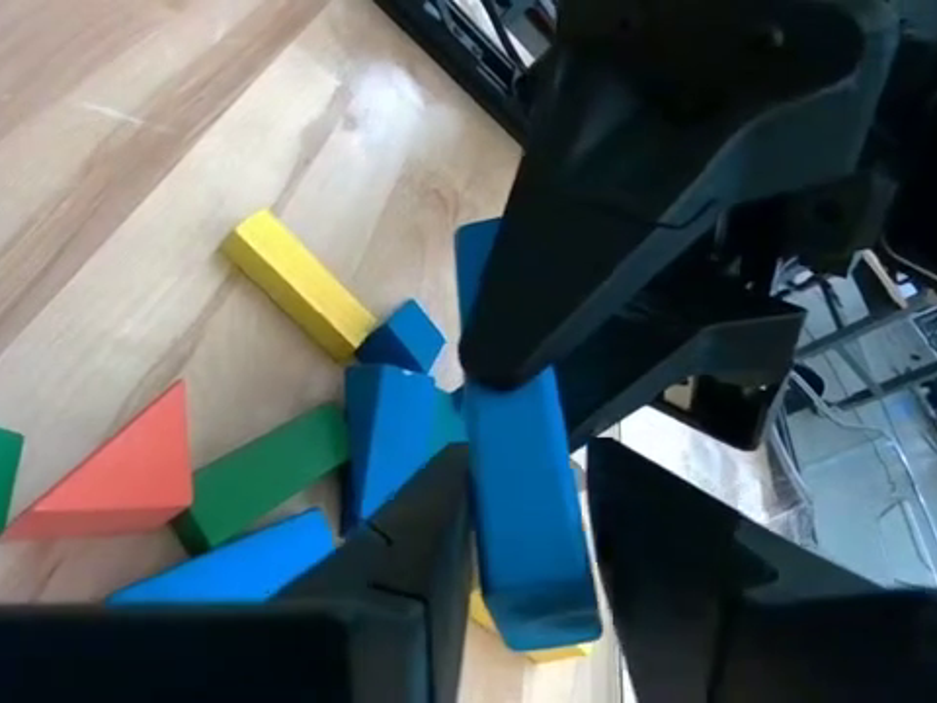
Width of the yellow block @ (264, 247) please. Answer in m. 0.026m
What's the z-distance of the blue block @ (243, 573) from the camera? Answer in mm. 207mm
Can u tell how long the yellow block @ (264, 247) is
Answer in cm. 7.1cm
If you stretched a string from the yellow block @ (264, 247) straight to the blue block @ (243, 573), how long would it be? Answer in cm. 13.3cm
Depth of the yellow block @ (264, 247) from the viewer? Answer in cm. 27.0cm
